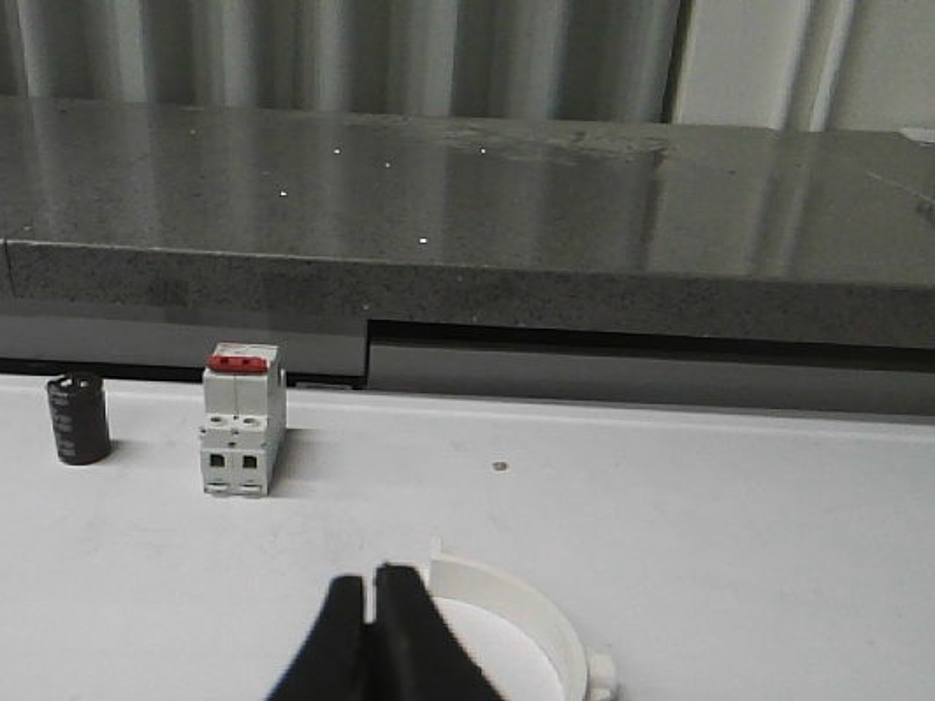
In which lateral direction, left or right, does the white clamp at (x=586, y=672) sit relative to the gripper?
Pretty sure it's right.

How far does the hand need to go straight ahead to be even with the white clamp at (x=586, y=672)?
18.3cm.

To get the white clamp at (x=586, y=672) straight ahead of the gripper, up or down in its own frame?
Move the gripper down.

